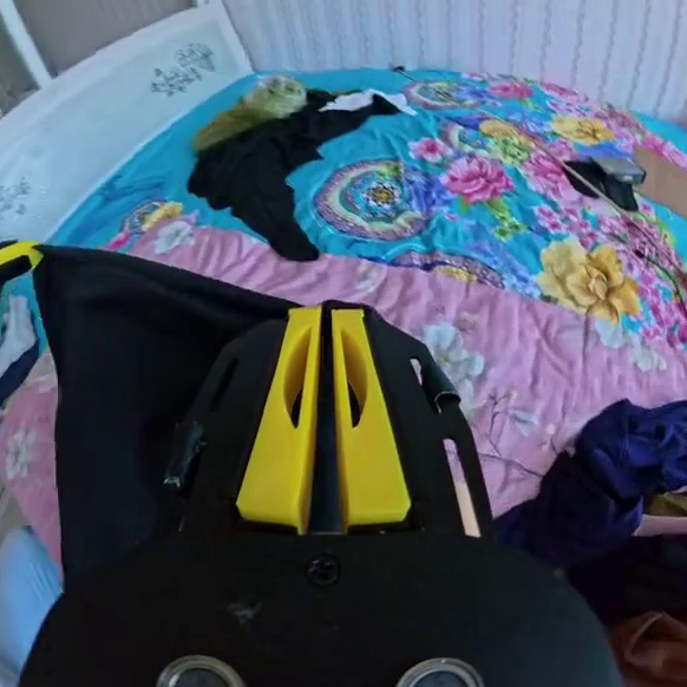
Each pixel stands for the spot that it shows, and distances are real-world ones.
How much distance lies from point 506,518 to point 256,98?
63.96 inches

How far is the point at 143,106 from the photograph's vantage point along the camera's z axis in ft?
4.06

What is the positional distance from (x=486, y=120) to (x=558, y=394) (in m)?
1.03

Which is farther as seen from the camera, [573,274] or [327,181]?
[327,181]

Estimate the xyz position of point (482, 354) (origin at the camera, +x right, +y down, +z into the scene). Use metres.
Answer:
(0.259, 0.024, 0.594)

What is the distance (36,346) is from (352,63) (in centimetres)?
205.8

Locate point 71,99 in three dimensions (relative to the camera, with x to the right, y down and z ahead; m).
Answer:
(-1.230, -1.077, 0.914)

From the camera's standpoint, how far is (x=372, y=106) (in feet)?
3.62

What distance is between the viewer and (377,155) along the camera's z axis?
38.56 inches

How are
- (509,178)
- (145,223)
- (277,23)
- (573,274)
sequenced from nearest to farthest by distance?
(573,274) → (509,178) → (145,223) → (277,23)

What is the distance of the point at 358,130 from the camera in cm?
107.2

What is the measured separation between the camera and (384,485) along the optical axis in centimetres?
6.7

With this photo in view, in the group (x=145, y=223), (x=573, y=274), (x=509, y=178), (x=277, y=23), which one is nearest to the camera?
(x=573, y=274)

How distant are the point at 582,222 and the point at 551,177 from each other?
0.20 meters

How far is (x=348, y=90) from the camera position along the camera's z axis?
4.274 feet

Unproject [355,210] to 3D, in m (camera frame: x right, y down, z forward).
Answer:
(0.037, -0.360, 0.860)

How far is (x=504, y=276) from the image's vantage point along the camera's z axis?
2.234ft

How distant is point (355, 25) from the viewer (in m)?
1.25

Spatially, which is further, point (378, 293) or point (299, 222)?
point (299, 222)

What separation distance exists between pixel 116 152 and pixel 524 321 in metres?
1.85

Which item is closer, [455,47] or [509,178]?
[509,178]

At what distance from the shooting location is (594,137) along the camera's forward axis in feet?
2.87

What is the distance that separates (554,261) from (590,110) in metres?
1.02
